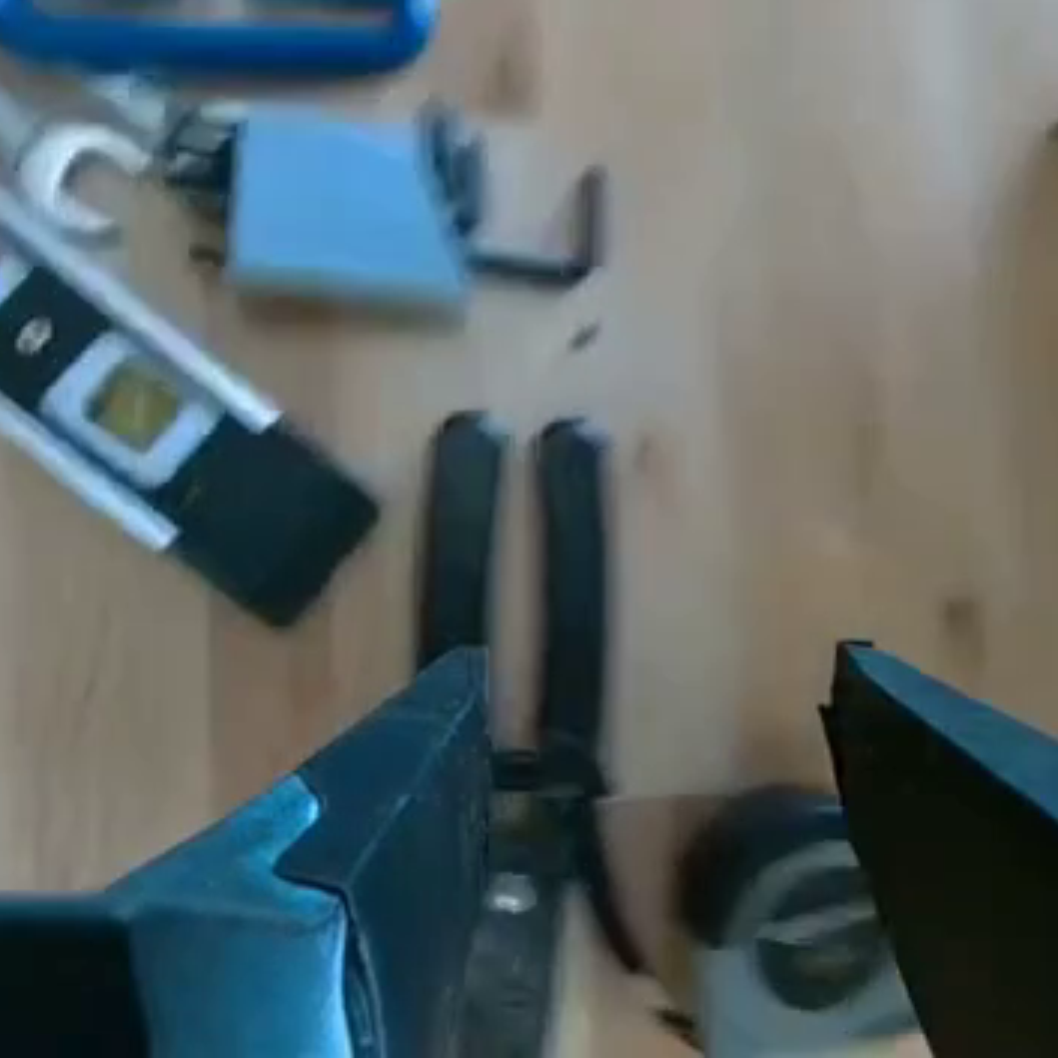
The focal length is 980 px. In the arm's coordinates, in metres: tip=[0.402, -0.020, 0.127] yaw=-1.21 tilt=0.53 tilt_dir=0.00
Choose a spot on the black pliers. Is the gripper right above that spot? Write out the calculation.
Black pliers: pixel (570, 588)
Going straight down, the gripper lands at: (508, 668)
Gap right in the image ≈ 0.014 m
Gap up in the image ≈ 0.019 m
Image right, in the arm's axes = (cos(yaw), sin(yaw)) = (cos(-1.21), sin(-1.21)) = (0.353, -0.936)
Image up, in the arm's axes = (-sin(yaw), cos(yaw)) = (0.936, 0.353)
Move = gap right × image right + gap up × image up = 0.014 × (0.353, -0.936) + 0.019 × (0.936, 0.353) = (0.023, -0.006) m
Target = tip + move = (0.402, -0.020) + (0.023, -0.006) = (0.425, -0.026) m
Length of the move = √(0.023² + (-0.006)²) = 0.024 m
Lined up (within 0.02 m)? 0.024 ≥ 0.02, so no
